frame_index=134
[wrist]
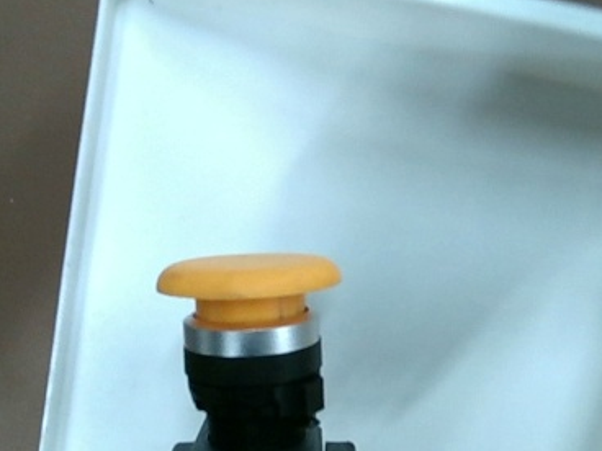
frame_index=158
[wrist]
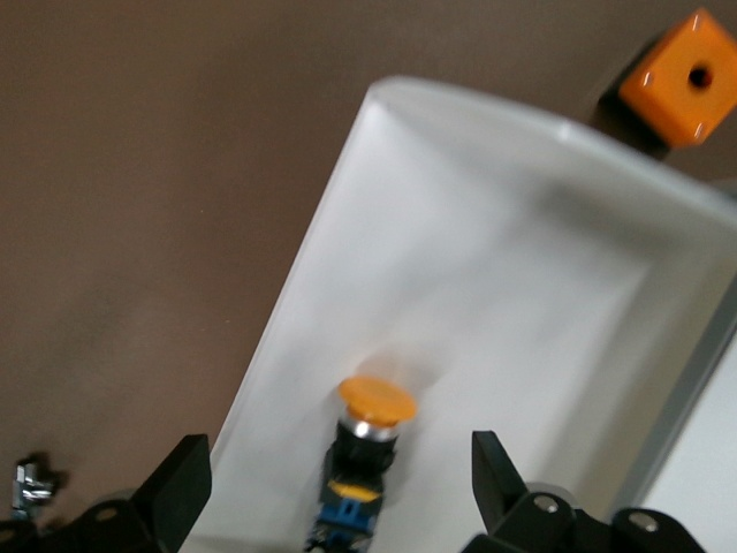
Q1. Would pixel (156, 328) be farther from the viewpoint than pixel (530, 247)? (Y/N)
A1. Y.

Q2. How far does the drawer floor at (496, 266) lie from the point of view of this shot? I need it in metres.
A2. Around 0.233 meters.

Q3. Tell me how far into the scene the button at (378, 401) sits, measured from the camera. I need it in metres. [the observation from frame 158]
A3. Around 0.234 meters.

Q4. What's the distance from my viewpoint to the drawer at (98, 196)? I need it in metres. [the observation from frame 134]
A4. Around 0.182 meters.

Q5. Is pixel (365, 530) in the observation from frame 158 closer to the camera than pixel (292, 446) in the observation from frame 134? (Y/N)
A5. N.

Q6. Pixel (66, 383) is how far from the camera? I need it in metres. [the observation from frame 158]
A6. Around 0.445 meters.

